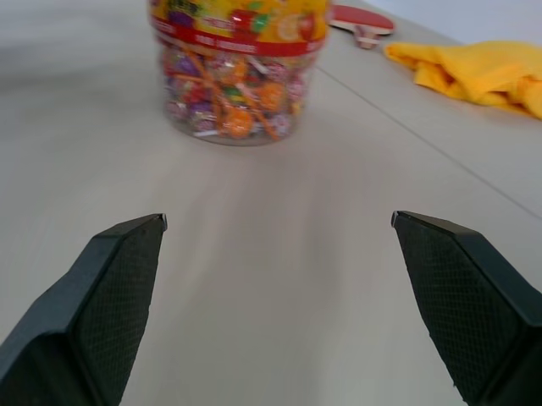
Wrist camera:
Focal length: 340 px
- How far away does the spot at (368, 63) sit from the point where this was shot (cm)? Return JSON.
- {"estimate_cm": 43.6}
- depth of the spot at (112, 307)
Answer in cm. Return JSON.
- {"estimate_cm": 6.6}
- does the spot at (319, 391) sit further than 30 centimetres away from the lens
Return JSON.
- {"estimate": false}
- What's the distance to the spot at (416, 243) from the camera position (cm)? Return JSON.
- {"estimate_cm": 9.0}
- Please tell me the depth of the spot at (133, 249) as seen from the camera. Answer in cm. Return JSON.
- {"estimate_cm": 7.7}
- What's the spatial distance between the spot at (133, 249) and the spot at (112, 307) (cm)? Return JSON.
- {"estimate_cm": 1.5}
